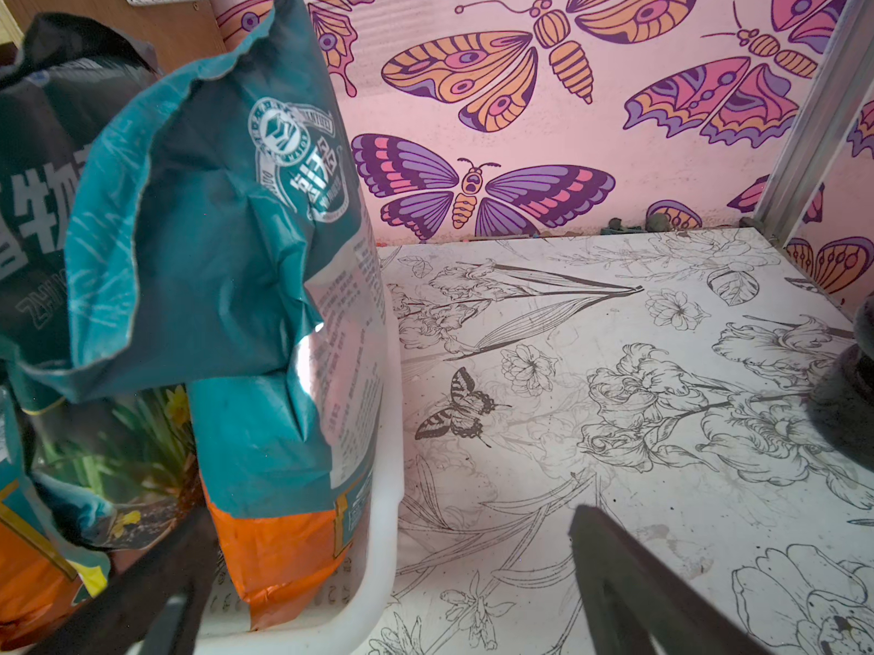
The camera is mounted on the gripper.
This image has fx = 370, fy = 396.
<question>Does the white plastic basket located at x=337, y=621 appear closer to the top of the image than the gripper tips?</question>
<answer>No.</answer>
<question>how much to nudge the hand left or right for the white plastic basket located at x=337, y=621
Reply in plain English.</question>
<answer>25 mm left.</answer>
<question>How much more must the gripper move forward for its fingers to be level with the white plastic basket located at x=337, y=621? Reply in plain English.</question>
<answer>24 mm or so.</answer>
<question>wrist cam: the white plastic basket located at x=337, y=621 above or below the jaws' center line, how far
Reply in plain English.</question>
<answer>Target offset 89 mm down.</answer>
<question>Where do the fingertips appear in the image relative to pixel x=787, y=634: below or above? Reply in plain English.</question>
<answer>In the image, the fingertips are above pixel x=787, y=634.</answer>
